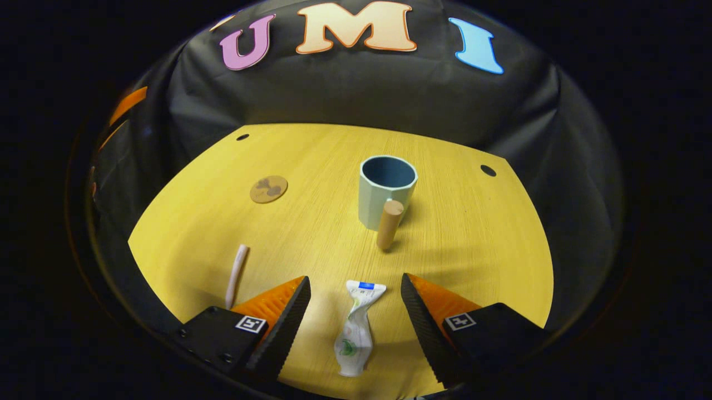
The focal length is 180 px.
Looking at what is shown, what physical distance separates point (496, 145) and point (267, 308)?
2.587 ft

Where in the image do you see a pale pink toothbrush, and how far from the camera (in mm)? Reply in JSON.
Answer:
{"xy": [235, 274], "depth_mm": 207}

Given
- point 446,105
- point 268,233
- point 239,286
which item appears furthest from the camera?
point 446,105

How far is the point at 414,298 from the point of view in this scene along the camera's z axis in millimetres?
104

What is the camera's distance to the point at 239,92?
0.463 metres

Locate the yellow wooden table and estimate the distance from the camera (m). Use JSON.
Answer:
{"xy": [311, 166], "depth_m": 0.402}

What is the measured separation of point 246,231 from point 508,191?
62.2 cm

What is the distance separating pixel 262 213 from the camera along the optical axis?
0.987 ft

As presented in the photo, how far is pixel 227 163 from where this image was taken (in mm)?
430

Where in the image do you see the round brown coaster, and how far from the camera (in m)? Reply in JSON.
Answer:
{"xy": [268, 189], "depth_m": 0.344}

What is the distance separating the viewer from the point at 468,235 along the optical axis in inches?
10.57

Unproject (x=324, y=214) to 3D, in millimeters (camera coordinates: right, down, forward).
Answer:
(-56, 19, 303)

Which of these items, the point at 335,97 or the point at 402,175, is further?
the point at 335,97

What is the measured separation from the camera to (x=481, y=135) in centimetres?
48.0

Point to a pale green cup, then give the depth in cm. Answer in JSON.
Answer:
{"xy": [387, 191], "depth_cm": 21.2}

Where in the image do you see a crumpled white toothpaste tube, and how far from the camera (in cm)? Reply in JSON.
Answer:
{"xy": [356, 328], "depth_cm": 16.0}

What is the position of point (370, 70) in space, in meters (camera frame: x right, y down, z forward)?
(0.042, -0.469, 0.396)

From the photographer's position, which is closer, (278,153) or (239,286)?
(239,286)

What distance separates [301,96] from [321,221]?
524mm

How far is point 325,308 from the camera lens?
19.1 centimetres

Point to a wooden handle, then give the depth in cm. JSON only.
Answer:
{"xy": [389, 224], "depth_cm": 19.4}

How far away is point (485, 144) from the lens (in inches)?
19.82

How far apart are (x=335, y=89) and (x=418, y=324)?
65.3cm
